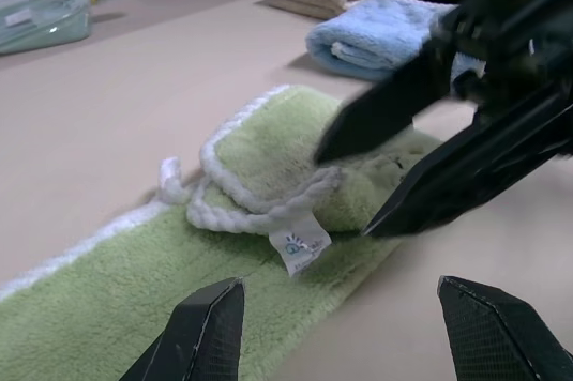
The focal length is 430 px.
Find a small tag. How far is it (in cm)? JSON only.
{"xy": [301, 240], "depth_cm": 19.1}
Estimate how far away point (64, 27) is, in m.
0.47
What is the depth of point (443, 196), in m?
0.14
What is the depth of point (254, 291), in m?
0.18
